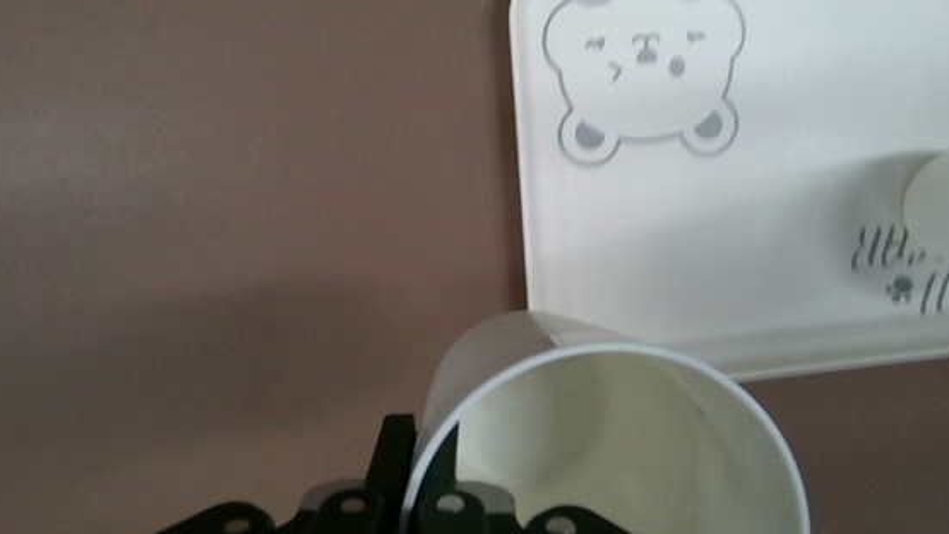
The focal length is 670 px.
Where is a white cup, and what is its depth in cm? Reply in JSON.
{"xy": [569, 411], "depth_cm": 20.2}
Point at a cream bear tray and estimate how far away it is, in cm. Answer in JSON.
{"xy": [734, 100], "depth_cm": 33.5}
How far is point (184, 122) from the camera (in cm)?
31.2
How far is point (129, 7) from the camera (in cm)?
30.3
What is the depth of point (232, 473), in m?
0.337
